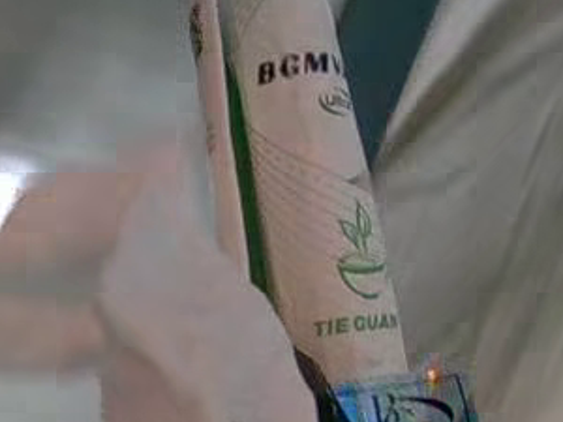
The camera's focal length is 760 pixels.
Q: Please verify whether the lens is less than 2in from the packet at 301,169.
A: Nope
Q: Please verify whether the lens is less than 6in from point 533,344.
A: Nope
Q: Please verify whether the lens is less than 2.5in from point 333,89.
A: Nope
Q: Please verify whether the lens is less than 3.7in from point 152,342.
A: Yep
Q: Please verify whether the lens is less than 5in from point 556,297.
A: Nope
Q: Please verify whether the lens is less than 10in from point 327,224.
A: Yep
